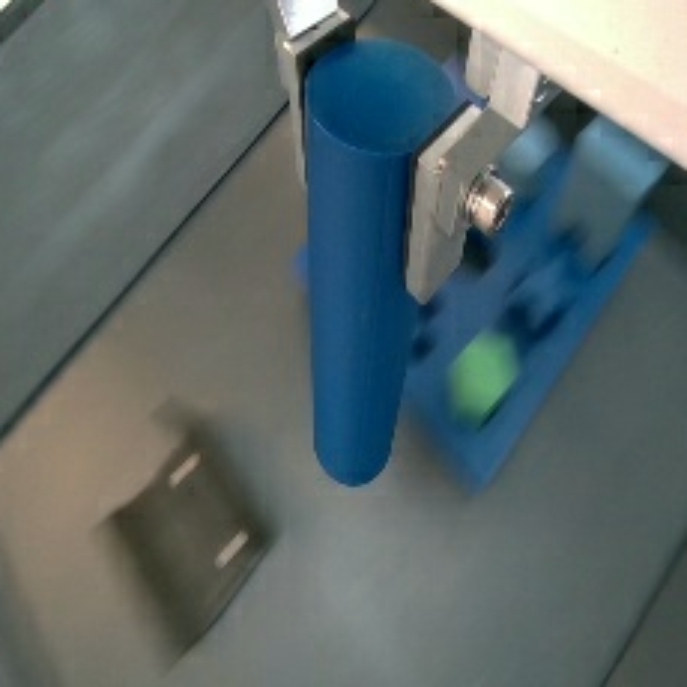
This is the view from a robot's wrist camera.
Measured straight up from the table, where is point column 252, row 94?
approximately 1.0 inches
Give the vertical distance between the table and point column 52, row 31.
approximately 5.2 inches
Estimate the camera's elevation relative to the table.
approximately 17.6 inches
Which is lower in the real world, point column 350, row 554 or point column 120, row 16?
point column 350, row 554
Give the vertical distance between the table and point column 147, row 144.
approximately 2.1 inches
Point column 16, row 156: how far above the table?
approximately 4.1 inches
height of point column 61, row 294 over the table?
approximately 1.3 inches
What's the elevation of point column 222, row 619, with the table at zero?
approximately 0.0 inches
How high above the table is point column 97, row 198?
approximately 2.2 inches
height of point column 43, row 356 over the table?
approximately 0.6 inches
